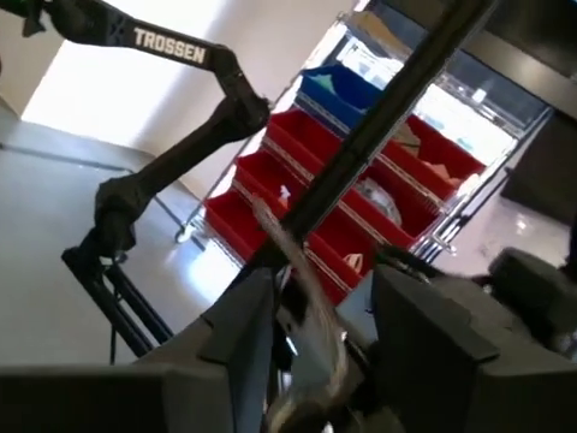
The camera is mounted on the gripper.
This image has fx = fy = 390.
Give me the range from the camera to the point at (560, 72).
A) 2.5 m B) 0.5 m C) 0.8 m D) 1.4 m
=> A)
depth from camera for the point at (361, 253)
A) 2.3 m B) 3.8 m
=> A)
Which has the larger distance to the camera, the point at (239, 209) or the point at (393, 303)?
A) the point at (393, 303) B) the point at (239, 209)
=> B)
